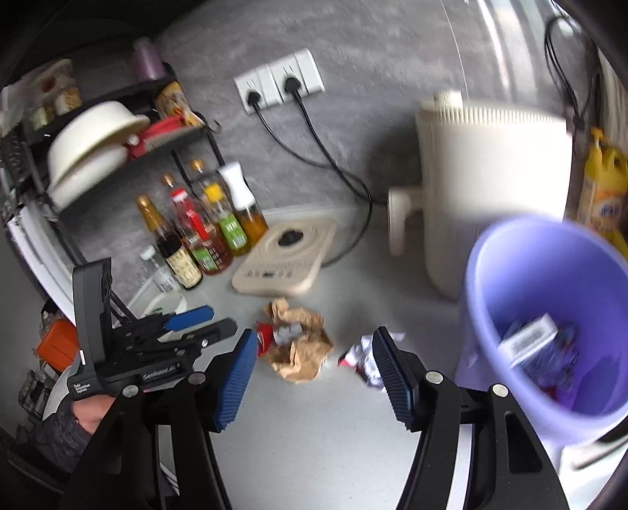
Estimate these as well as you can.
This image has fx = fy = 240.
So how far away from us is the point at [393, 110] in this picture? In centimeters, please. 34.5 cm
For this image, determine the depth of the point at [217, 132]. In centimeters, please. 47.2 cm
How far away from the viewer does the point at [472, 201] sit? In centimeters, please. 20.2 cm
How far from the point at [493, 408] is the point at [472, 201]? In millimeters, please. 218 mm
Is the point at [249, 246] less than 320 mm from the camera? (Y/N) N
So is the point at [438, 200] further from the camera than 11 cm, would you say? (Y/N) Y
